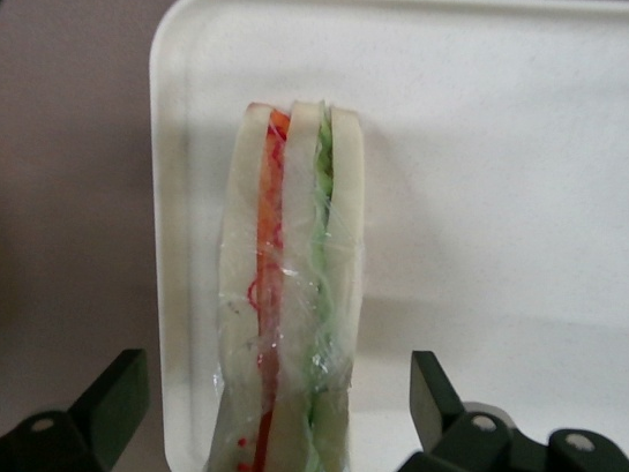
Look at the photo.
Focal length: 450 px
**pointing at the triangular white-bread sandwich: required horizontal and vertical move**
0.4 cm to the right; 2.6 cm up.

